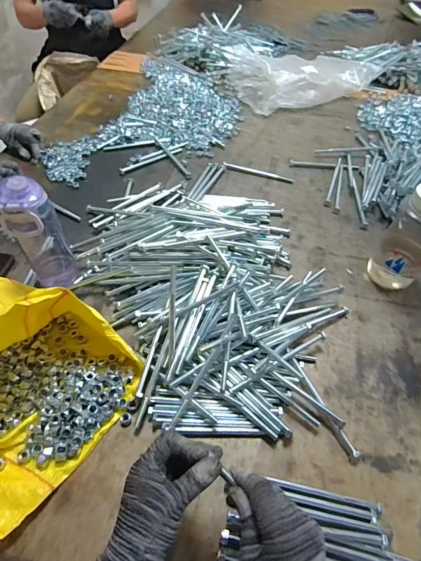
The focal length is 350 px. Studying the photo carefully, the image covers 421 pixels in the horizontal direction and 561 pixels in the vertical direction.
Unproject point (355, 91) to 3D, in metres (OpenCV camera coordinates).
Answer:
(0.501, -0.649, 1.210)

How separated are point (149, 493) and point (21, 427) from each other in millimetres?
264

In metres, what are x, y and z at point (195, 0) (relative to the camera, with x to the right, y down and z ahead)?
(-0.082, -1.562, 2.001)

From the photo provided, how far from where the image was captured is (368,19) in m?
1.73

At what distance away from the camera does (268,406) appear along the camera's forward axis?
1.701 feet

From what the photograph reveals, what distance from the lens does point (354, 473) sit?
472 millimetres

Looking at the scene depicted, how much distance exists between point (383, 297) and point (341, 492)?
36.8cm

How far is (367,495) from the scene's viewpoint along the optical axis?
450mm

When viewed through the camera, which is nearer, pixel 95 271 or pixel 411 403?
pixel 411 403

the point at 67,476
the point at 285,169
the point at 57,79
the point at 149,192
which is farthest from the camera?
the point at 57,79

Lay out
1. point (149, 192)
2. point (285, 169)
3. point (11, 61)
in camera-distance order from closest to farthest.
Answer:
point (149, 192), point (285, 169), point (11, 61)

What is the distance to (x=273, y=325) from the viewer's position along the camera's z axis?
1.937ft

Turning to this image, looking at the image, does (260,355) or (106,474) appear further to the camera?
(260,355)

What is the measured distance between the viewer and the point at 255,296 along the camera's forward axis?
0.61 metres

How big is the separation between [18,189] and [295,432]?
55.1cm

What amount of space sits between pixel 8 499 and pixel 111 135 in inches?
35.41

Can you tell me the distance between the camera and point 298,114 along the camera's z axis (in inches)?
44.03

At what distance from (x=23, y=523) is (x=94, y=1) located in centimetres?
182.6

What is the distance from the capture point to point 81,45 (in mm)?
1644

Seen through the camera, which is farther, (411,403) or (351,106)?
(351,106)

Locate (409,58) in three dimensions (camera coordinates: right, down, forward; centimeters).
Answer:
(67.9, -75.5, 119.4)

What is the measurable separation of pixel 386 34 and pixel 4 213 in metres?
1.82

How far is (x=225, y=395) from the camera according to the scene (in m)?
0.52
